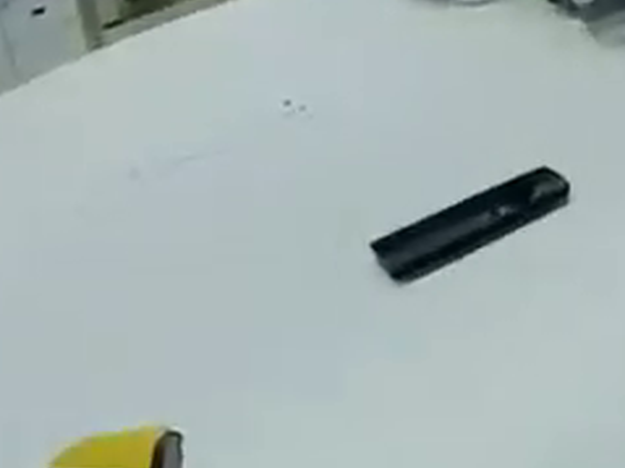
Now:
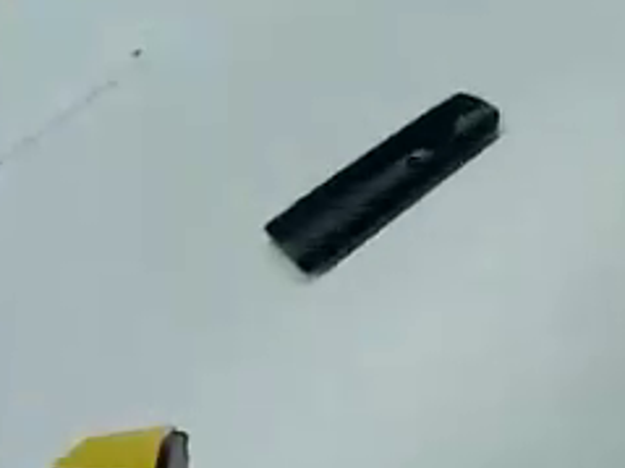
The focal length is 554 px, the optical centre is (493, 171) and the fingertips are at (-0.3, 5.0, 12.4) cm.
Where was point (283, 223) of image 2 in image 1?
[384, 242]
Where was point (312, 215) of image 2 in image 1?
[408, 240]
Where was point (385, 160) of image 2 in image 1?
[474, 209]
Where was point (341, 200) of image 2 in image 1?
[434, 232]
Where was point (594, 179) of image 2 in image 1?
out of view
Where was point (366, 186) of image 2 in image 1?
[456, 226]
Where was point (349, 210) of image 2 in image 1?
[439, 240]
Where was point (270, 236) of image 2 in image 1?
[372, 250]
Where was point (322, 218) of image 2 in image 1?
[417, 242]
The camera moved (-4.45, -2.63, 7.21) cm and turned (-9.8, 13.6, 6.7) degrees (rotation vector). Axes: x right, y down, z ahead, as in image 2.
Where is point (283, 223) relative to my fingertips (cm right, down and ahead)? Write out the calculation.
Same point in image 1: (384, 242)
Lens distortion: small
Corrected for the turn = (384, 242) rotated by (9.8, -13.6, -6.7) degrees = (244, 170)
Shift in y = 170 − 223 = -53 px
Pixels from centre = 170 − 171 = -1 px
Depth = (focal length × move down − pixels from centre × move ahead) ÷ shift = (554 × (-2.63) − (-1) × 7.21) ÷ (-53) = (-1457.02 − (-7.21)) ÷ (-53) = -1449.81 ÷ (-53) = 27.4 cm
Right of the camera ≈ -11.0 cm
Down from the camera ≈ 2.7 cm
Offset = (right, down, depth) − fingertips = (-11.0, 2.7, 27.4) − (-0.3, 5.0, 12.4) = (-10.7, -2.3, 15.0) cm
Between the fingers? no
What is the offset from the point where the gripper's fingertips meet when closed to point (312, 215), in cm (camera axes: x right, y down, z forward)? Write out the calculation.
Same point in image 1: (408, 240)
Lens distortion: small
Corrected for the turn = (408, 240) rotated by (9.8, -13.6, -6.7) degrees = (271, 164)
Shift in y = 164 − 215 = -51 px
Pixels from centre = 164 − 171 = -7 px
Depth = (focal length × move down − pixels from centre × move ahead) ÷ shift = (554 × (-2.63) − (-7) × 7.21) ÷ (-51) = (-1457.02 − (-50.47)) ÷ (-51) = -1406.55 ÷ (-51) = 27.6 cm
Right of the camera ≈ -9.4 cm
Down from the camera ≈ 2.3 cm
Offset = (right, down, depth) − fingertips = (-9.4, 2.3, 27.6) − (-0.3, 5.0, 12.4) = (-9.1, -2.7, 15.2) cm
Between the fingers? no
